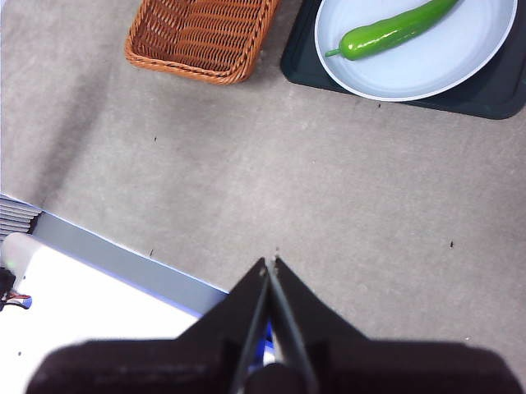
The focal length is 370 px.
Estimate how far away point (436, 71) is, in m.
0.392
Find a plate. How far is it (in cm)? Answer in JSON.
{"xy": [427, 66], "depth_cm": 39.7}
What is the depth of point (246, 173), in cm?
45.1
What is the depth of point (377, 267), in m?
0.374
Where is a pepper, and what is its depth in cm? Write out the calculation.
Pixel: (394, 28)
Edges: (388, 18), (397, 45)
Span in the image = sqrt((397 - 388)^2 + (45 - 18)^2) = 28 px
Real span ≈ 3.0 cm
Distance from the camera = focal length * real span / span in the image = 370 * 3.0 / 28 = 39.6 cm
